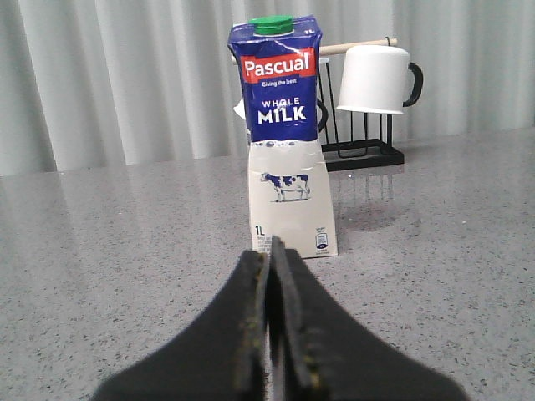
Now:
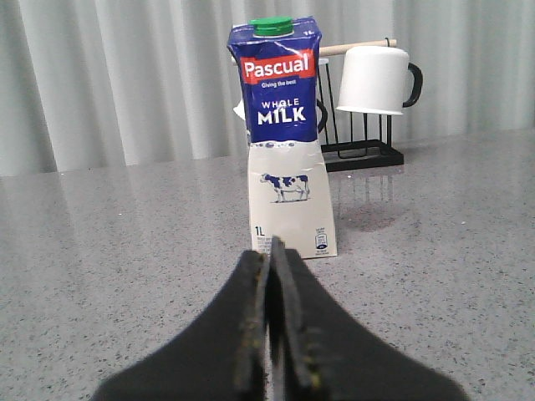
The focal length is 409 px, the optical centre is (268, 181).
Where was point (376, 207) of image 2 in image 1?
[376, 207]
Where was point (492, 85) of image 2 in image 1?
[493, 84]
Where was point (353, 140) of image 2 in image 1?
[353, 140]
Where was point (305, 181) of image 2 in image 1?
[305, 181]
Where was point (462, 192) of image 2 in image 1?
[463, 192]
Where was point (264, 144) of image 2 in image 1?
[264, 144]
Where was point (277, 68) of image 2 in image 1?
[277, 67]
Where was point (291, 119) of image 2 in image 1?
[291, 118]
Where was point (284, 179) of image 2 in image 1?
[284, 178]
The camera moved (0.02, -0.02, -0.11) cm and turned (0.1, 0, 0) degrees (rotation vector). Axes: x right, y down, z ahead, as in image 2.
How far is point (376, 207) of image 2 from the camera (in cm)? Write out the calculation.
Match in image 1: (376, 207)
Lens distortion: small
With the camera's turn undone = (376, 207) rotated by (-0.1, 0, 0) degrees = (376, 208)
Parallax in y = 208 − 207 = 1 px, too small to triangulate
Depth by eye ≈ 46.4 cm
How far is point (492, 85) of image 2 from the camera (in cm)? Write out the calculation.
Match in image 1: (493, 84)
Lens distortion: small
With the camera's turn undone = (493, 84) rotated by (-0.1, 0, 0) degrees = (493, 85)
Parallax in x = 493 − 492 = 1 px, too small to triangulate
Depth by eye ≈ 78.5 cm
